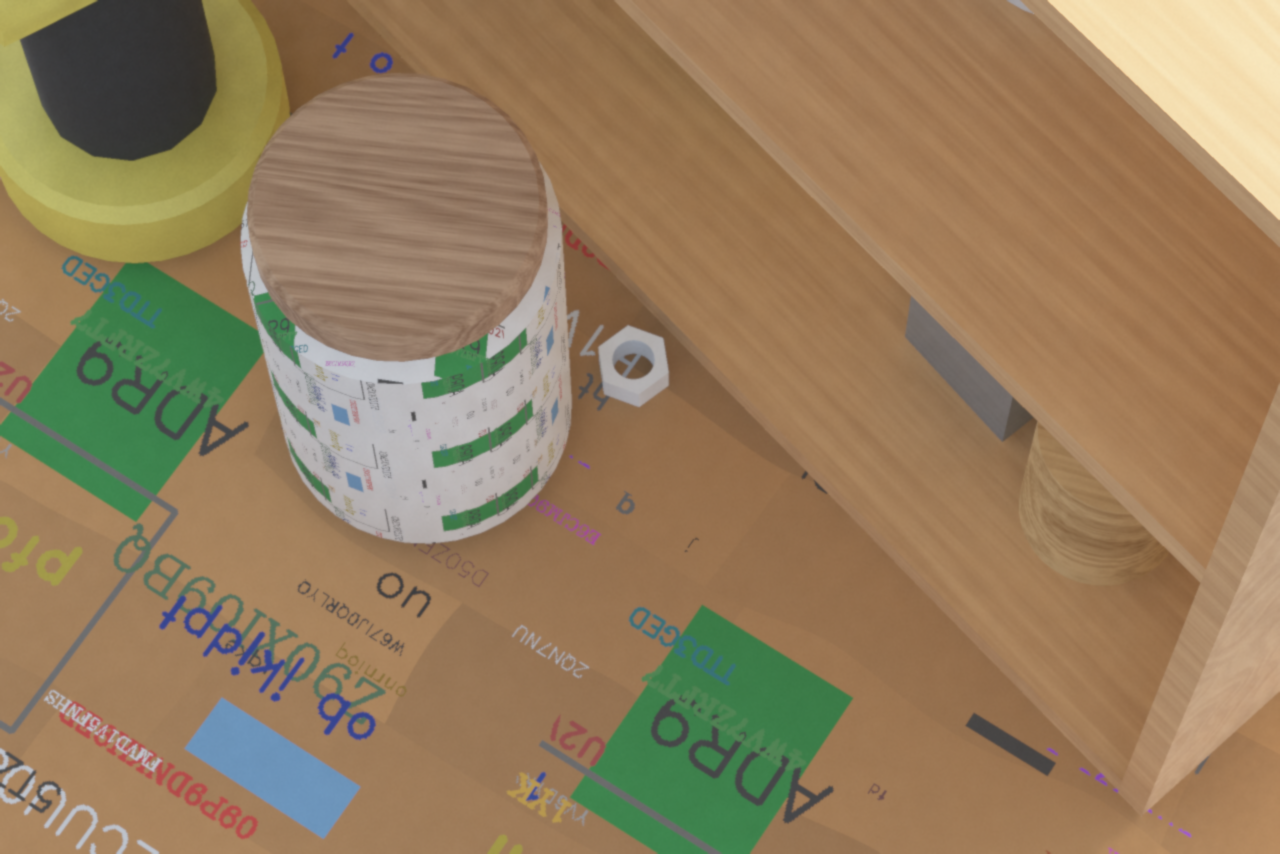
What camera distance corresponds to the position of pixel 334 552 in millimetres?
1106

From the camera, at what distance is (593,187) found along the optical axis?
1.139 meters

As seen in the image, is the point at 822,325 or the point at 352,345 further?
the point at 822,325

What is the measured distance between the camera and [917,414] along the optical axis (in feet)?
3.644

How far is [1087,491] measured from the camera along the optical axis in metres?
1.038

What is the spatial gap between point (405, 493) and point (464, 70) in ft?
0.513

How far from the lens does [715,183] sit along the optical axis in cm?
113.9

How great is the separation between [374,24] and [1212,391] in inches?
13.71

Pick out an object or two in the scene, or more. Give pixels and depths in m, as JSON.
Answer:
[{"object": "jar", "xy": [411, 305], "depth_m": 0.975}]

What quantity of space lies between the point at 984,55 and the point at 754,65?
0.190ft

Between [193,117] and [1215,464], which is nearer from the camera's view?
[1215,464]

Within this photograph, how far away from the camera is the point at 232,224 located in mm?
1136

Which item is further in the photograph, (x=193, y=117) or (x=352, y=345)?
(x=193, y=117)

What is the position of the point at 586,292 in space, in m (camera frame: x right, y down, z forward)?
(-0.016, -0.040, 1.136)

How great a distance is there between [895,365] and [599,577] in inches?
4.23

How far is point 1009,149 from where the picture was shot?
0.947 meters

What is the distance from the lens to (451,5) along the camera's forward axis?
1162 millimetres

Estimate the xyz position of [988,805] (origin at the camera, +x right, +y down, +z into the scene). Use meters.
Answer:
(0.099, 0.107, 1.076)
